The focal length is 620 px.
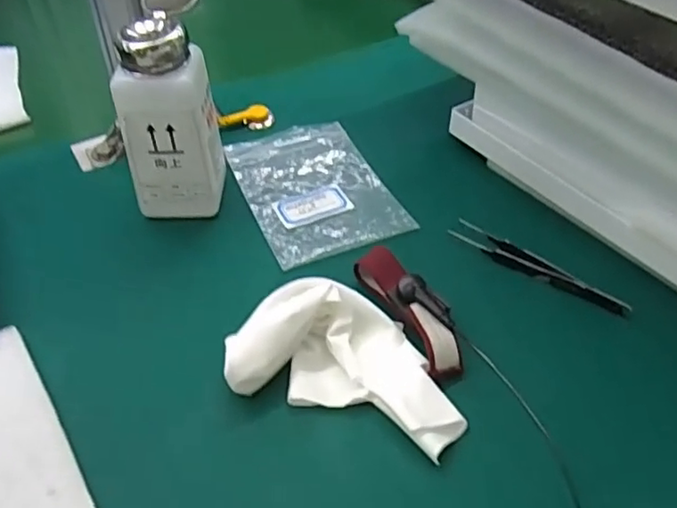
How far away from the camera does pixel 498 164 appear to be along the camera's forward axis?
1.489 ft

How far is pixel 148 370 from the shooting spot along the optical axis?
33.3 centimetres

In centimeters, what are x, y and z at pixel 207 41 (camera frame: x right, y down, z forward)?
(-19.5, -31.7, 93.1)

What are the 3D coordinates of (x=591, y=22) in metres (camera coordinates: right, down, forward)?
(0.123, -0.112, 0.303)

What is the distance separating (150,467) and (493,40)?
1.028 feet

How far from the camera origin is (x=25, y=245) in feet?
1.304

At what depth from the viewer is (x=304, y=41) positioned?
38.26 inches

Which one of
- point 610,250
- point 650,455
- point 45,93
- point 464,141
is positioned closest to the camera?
point 650,455

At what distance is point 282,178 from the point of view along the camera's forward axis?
0.449 meters

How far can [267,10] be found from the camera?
3.077 feet

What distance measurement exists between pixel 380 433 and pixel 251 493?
68mm

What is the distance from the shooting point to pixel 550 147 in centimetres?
40.6

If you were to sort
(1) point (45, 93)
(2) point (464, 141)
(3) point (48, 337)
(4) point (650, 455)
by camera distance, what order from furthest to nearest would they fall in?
(1) point (45, 93) → (2) point (464, 141) → (3) point (48, 337) → (4) point (650, 455)

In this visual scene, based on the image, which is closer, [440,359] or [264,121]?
[440,359]

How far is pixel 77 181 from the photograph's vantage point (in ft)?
1.484

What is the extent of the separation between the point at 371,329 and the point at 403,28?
0.243 meters

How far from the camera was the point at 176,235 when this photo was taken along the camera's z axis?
41.2 cm

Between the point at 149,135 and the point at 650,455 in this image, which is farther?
the point at 149,135

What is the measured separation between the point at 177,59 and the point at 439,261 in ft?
0.645

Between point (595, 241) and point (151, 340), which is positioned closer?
point (151, 340)

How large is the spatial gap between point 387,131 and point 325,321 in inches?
7.90

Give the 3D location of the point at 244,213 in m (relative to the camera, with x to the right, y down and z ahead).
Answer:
(-0.064, -0.028, 0.424)

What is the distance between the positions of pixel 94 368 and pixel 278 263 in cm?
12.3
